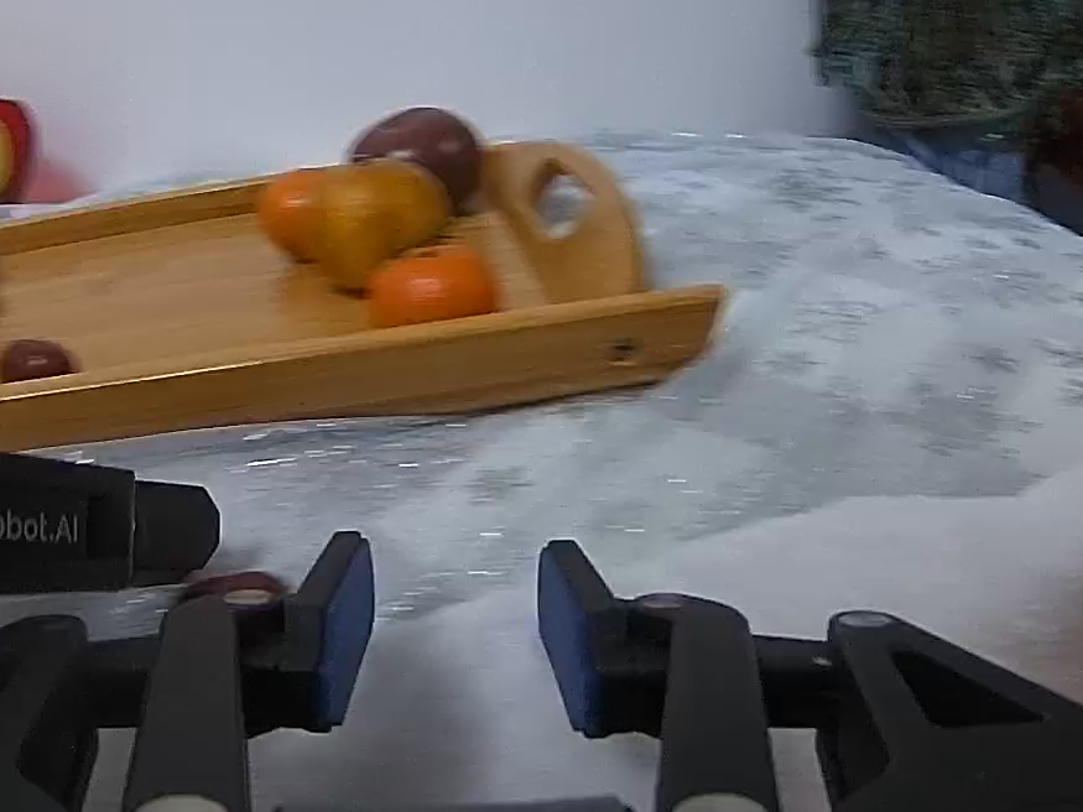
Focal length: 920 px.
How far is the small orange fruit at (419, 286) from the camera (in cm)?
27.5
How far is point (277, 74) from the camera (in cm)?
77.3
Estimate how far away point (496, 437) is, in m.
0.246
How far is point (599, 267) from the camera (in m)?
0.285
